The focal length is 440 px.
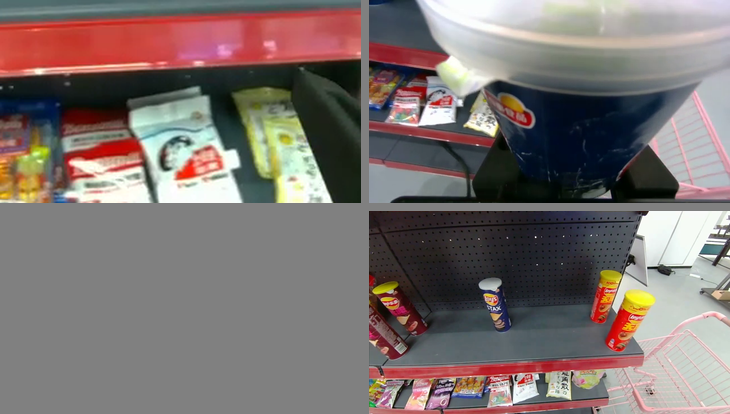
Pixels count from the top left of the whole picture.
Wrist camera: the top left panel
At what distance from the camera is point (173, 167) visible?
69.5 cm

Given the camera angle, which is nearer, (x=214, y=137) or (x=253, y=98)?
(x=214, y=137)

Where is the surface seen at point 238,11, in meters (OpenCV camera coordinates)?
(0.043, -0.069, 0.355)

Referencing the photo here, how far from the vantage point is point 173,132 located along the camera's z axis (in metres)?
0.730

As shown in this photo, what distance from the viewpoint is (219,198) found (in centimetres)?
69.6

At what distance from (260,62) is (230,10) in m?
0.050

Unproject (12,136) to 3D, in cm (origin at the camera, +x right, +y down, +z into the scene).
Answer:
(-27.3, 5.8, 68.5)

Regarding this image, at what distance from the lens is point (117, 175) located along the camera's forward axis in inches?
26.24

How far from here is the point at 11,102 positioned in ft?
2.409

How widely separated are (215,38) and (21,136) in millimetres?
454

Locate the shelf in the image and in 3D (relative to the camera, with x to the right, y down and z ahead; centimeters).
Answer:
[66, 43], at (-8.5, -4.3, 32.1)

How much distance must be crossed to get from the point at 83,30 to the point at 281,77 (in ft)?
2.031

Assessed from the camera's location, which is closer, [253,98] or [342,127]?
[342,127]

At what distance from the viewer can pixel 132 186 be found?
66.6 centimetres

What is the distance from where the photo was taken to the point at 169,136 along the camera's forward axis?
0.723m

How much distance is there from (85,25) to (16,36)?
0.052 m

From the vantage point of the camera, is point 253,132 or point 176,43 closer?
point 176,43

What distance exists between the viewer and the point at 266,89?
0.887m
